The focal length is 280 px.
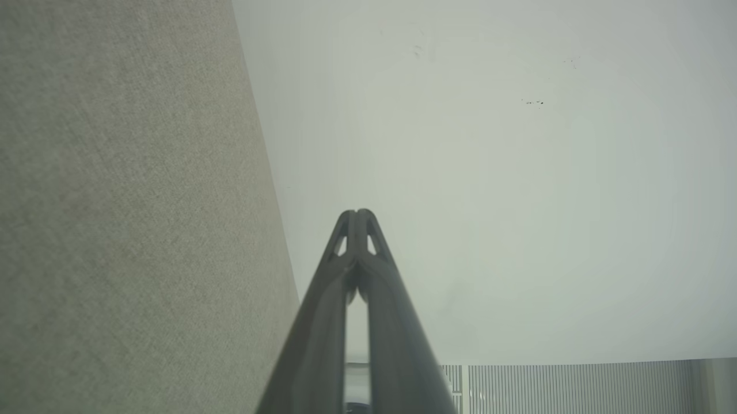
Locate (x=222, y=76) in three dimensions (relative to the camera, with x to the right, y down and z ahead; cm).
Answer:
(-12.9, -10.9, 24.7)

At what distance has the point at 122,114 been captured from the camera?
147mm

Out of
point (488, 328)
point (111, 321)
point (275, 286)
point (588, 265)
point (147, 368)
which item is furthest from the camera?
point (488, 328)

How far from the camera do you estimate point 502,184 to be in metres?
0.687

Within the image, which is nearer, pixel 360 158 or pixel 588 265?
pixel 360 158

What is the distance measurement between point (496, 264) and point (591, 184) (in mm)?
329

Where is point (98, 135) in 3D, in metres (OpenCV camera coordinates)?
(-0.135, -0.032, 0.134)

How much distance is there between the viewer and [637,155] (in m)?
0.619

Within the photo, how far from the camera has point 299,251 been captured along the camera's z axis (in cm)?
81.4

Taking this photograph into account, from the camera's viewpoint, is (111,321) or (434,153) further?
(434,153)

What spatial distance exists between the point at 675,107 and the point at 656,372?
109.4cm

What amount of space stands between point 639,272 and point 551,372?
0.520 metres

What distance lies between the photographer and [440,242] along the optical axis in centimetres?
80.4

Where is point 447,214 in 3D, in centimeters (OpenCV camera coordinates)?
(21.2, 4.1, 74.5)

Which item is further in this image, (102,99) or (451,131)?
(451,131)

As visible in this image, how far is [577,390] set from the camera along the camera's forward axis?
1.028 m

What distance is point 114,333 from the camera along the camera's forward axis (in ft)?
0.480

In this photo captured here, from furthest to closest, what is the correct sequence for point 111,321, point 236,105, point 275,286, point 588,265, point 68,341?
point 588,265, point 275,286, point 236,105, point 111,321, point 68,341

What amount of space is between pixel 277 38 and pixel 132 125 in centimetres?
44.5

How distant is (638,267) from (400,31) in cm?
92.1

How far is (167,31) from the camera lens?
0.177 metres

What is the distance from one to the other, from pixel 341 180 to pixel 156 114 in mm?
528

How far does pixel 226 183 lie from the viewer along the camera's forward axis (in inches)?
9.96
